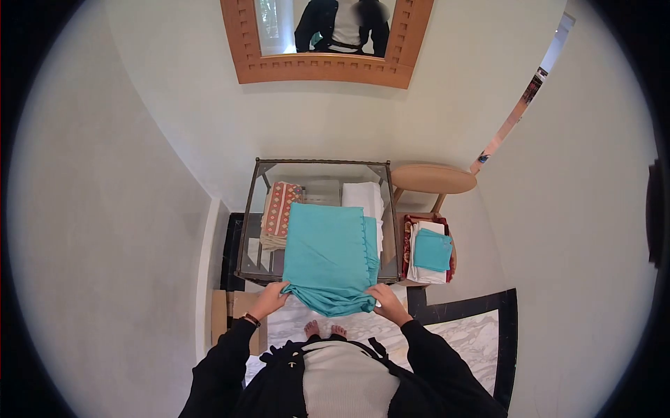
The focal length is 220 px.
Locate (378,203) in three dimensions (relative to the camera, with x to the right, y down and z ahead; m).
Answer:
(0.195, -0.040, 0.956)

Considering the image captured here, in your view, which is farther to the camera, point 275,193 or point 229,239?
point 229,239

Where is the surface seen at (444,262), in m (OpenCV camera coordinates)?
(0.525, 0.237, 0.915)

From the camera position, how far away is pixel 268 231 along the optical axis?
86.8 centimetres

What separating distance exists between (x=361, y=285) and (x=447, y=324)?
1304 millimetres

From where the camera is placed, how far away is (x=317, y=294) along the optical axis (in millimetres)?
566

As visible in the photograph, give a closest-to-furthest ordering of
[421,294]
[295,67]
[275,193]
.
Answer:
1. [295,67]
2. [275,193]
3. [421,294]

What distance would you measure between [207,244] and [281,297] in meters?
0.938

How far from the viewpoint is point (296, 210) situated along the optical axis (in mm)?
740

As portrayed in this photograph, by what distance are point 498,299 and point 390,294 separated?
1.722 metres

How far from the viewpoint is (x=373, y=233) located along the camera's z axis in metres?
0.716

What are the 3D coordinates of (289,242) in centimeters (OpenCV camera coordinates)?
(-14.9, 9.8, 70.0)

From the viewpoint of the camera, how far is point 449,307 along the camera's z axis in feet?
4.659

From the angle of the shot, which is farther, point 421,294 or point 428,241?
point 421,294

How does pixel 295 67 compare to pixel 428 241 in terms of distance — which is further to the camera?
pixel 428 241

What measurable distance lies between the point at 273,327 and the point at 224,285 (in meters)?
0.472

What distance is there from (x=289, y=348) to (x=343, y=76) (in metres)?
0.775

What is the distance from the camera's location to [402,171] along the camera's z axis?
0.857 metres

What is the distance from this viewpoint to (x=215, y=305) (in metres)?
1.069

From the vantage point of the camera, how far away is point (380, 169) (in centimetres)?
86.9

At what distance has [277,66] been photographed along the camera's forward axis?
0.524 m

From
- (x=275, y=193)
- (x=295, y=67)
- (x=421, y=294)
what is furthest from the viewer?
(x=421, y=294)

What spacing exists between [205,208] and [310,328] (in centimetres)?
106.3
